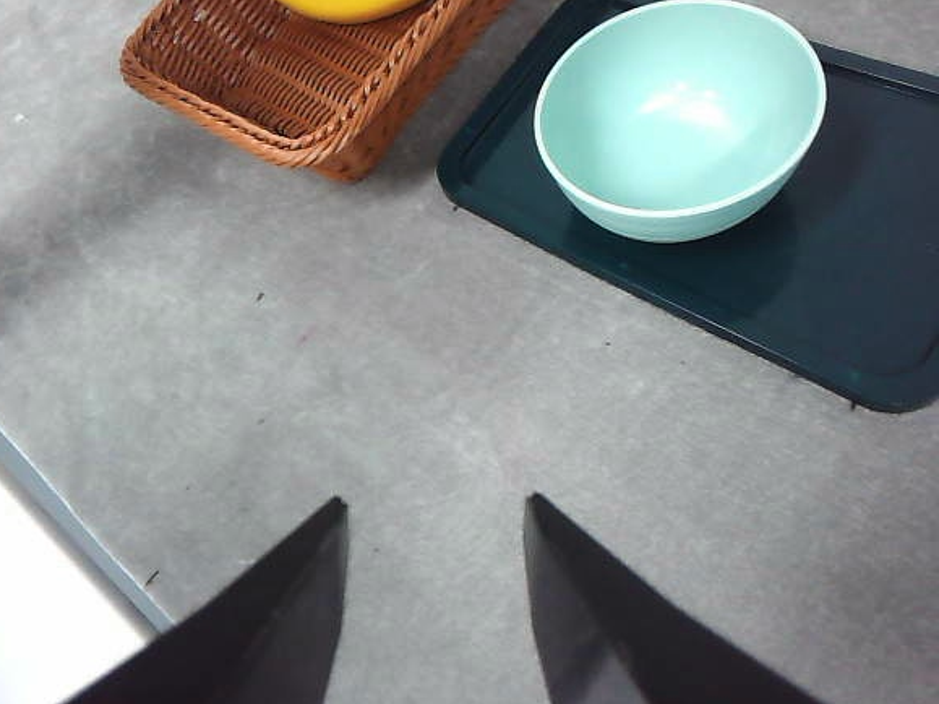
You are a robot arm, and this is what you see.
> side-to-side offset of the dark tray near (821, 283) from fingertips
Best guess: 17.1 cm to the right.
> camera to the teal bowl near (681, 112) distance pls
I'd estimate 37.2 cm.
> If the hand keeps moving straight where it points, how far until the fingertips are level with the dark tray near (821, 283)?
Approximately 20.7 cm.
> Is the teal bowl near (681, 112) sitting left or right of the fingertips?
My answer: right.
